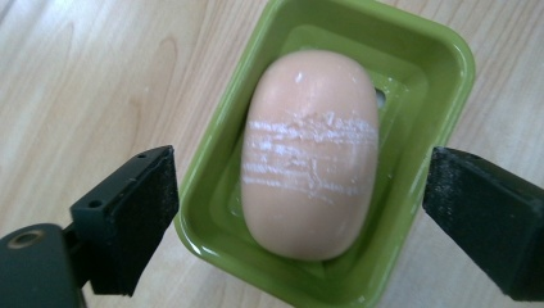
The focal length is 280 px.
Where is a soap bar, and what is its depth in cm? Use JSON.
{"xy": [311, 150], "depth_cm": 11.0}
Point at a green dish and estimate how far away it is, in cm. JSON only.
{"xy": [415, 55], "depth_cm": 12.6}
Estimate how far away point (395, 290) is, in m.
0.139
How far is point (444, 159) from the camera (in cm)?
8.6
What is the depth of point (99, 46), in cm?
16.9
